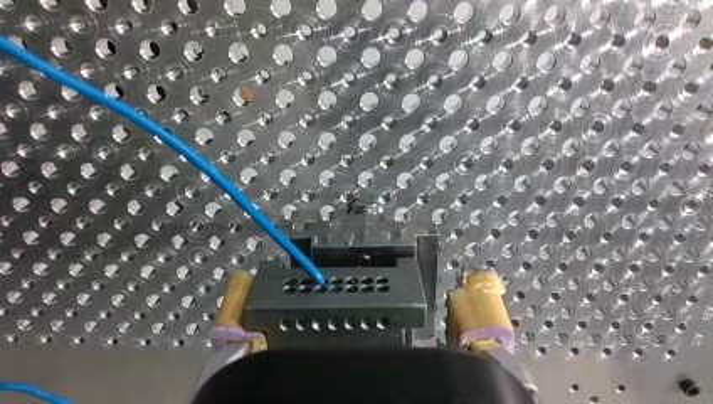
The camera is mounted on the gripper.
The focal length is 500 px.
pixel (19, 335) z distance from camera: 31cm
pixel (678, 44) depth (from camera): 24cm
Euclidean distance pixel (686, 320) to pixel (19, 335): 40cm
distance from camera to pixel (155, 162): 26cm
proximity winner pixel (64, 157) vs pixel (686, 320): Pixel (64, 157)
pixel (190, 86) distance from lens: 24cm
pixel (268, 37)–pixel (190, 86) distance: 4cm
